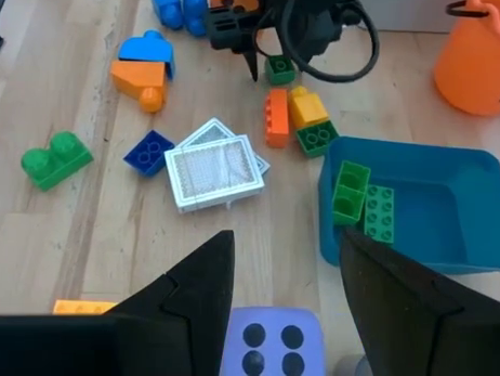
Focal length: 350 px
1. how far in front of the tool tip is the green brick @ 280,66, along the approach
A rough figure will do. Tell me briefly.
Around 15 inches forward.
